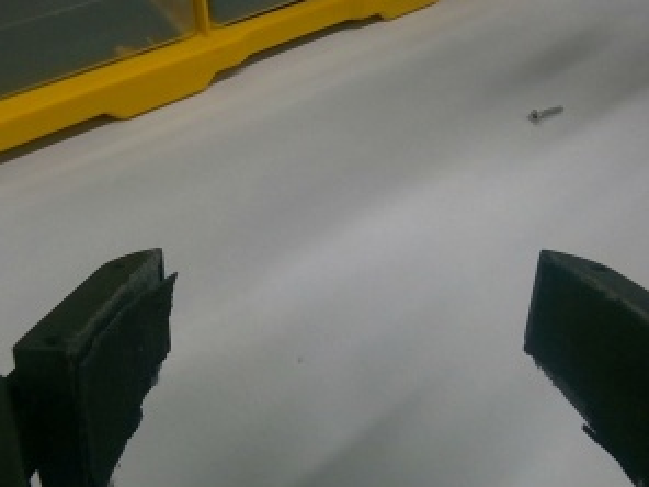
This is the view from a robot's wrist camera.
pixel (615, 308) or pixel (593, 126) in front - Pixel (615, 308)
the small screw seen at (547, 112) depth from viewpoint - 28.2 centimeters
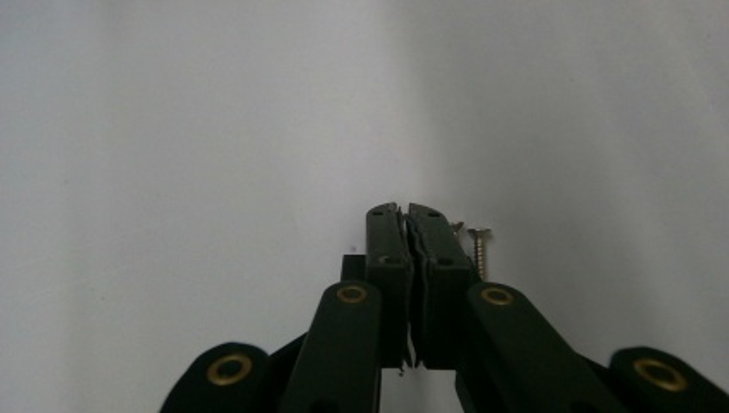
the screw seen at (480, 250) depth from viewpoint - 11.0 centimeters
